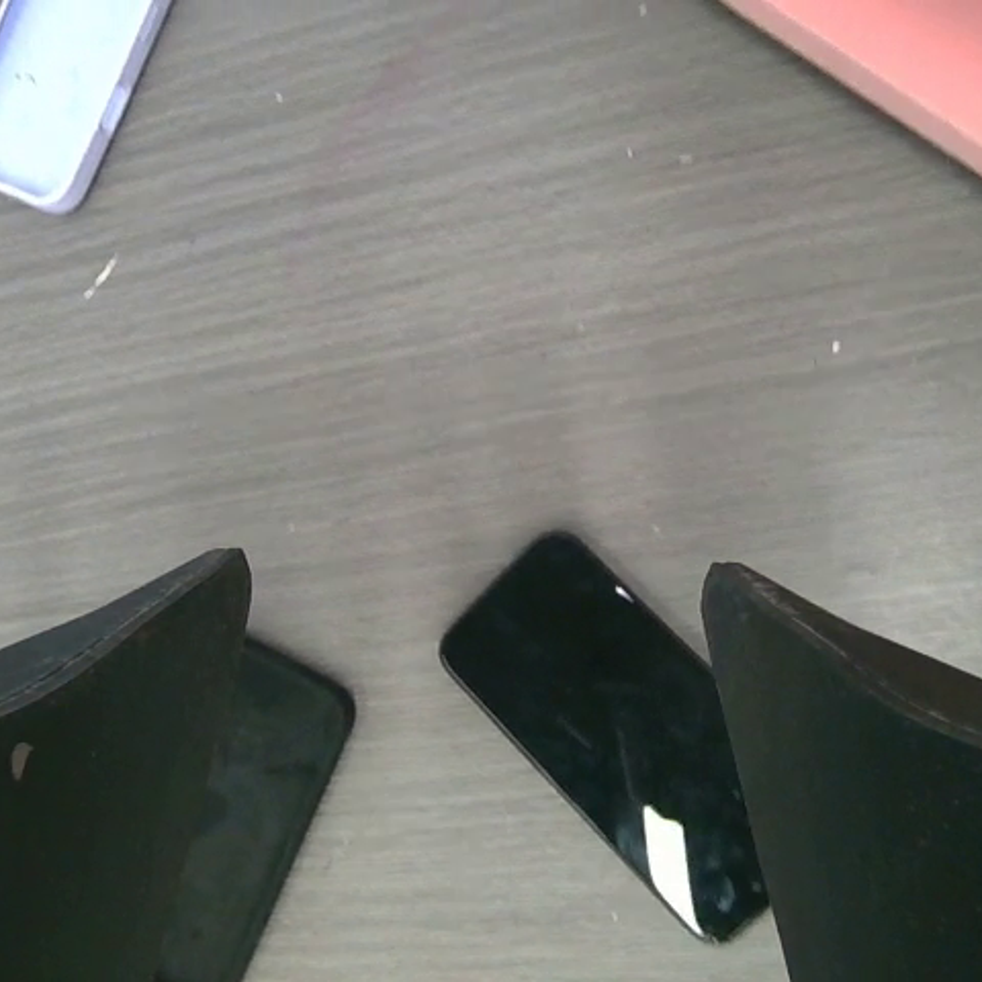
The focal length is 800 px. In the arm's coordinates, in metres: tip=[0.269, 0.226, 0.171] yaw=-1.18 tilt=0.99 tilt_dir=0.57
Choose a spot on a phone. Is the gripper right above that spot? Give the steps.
Phone: pixel (598, 694)
Going straight down, the gripper lands at: (583, 578)
Error right in the image: about 0.005 m
Error up in the image: about -0.041 m
Image right, in the arm's axes = (cos(yaw), sin(yaw)) = (cos(-1.18), sin(-1.18)) = (0.381, -0.925)
Image up, in the arm's axes = (-sin(yaw), cos(yaw)) = (0.925, 0.381)
Move = error right * image right + error up * image up = 0.005 * (0.381, -0.925) + (-0.041) * (0.925, 0.381) = (-0.036, -0.020) m
New position = tip + move = (0.269, 0.226) + (-0.036, -0.020) = (0.233, 0.206) m
Distance to move = sqrt((-0.036)^2 + (-0.020)^2) = 0.041 m
Lined up (within 0.02 m)? 0.041 >= 0.02, so no
